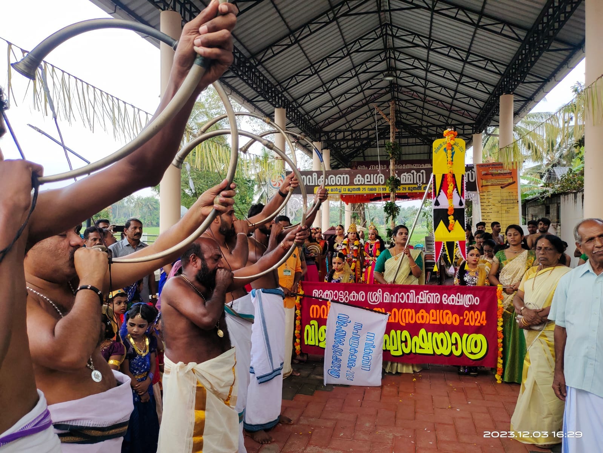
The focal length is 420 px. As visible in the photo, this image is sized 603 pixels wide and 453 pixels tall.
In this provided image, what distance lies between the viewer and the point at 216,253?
264 centimetres

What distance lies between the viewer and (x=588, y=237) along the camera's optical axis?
2633 millimetres

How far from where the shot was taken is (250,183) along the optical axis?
79.8 ft

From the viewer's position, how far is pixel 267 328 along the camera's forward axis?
3.83m

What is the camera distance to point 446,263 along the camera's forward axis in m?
10.2

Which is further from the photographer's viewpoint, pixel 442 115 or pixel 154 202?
pixel 154 202

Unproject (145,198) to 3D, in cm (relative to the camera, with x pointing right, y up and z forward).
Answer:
(-1622, 289, 4325)

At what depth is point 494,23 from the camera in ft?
37.2

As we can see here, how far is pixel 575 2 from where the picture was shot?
8.76m

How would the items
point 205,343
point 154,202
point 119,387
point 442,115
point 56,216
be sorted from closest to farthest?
point 56,216 < point 119,387 < point 205,343 < point 442,115 < point 154,202

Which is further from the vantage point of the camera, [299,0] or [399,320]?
[299,0]

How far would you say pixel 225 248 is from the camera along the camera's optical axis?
135 inches

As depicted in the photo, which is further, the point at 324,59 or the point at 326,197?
the point at 324,59

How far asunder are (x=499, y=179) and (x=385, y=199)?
21.8ft

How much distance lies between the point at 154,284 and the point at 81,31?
458 cm

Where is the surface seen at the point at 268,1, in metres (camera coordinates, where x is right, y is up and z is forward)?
(-0.83, 5.59, 10.33)

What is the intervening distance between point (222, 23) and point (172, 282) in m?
1.84

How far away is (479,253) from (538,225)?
2.39 metres

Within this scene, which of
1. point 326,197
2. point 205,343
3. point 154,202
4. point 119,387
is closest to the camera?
point 119,387

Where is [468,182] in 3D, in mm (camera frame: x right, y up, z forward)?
(5465, 1446, 13555)

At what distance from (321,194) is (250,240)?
2.90ft

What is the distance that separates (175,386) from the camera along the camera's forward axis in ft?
7.74

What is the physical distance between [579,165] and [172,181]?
1964cm
